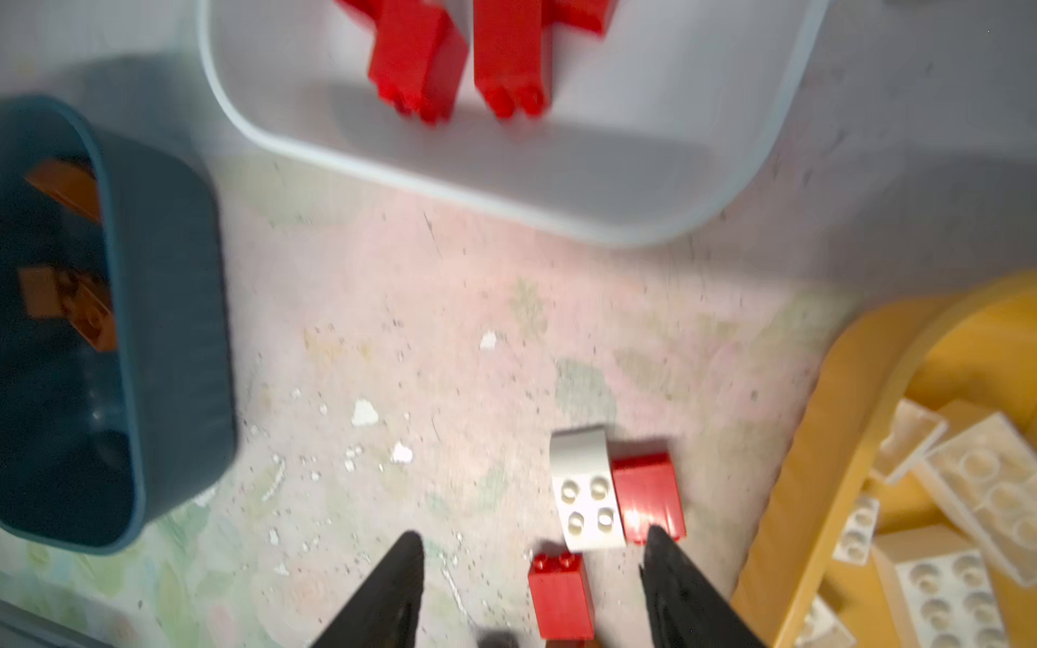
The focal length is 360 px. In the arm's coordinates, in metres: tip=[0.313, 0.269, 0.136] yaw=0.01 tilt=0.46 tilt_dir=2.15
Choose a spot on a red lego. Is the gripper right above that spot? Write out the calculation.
Red lego: pixel (559, 588)
Spot straight below the gripper: (576, 412)
Offset right in the picture ≈ -0.008 m
Offset up in the picture ≈ -0.093 m
Picture right, in the arm's axes = (cos(yaw), sin(yaw)) = (cos(0.01), sin(0.01)) = (1.000, 0.010)
Picture up, in the arm's axes = (-sin(yaw), cos(yaw)) = (-0.010, 1.000)
Move = offset right × picture right + offset up × picture up = -0.008 × (1.000, 0.010) + (-0.093) × (-0.010, 1.000) = (-0.007, -0.093) m
Target = tip + move = (0.313, 0.269) + (-0.007, -0.093) = (0.306, 0.176) m
Length of the move = √((-0.007)² + (-0.093)²) = 0.093 m
Lined up (within 0.02 m)? 0.093 ≥ 0.02, so no
